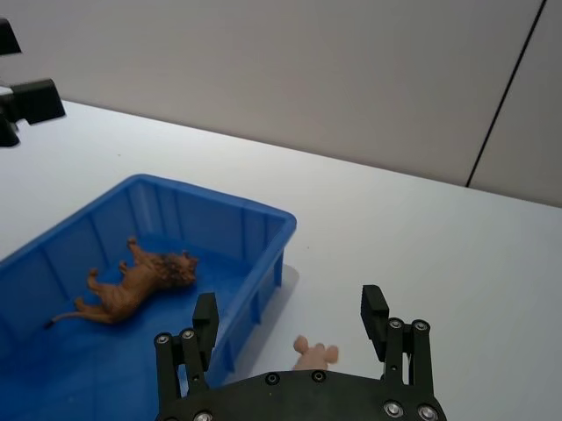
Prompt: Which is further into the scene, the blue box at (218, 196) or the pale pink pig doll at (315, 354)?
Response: blue box

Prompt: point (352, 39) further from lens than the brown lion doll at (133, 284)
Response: Yes.

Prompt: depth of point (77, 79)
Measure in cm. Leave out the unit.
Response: 65.2

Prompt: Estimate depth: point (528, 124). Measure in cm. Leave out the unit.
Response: 42.8

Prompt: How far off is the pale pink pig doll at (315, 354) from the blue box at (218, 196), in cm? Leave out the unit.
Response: 16.5

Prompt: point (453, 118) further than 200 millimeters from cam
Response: Yes.

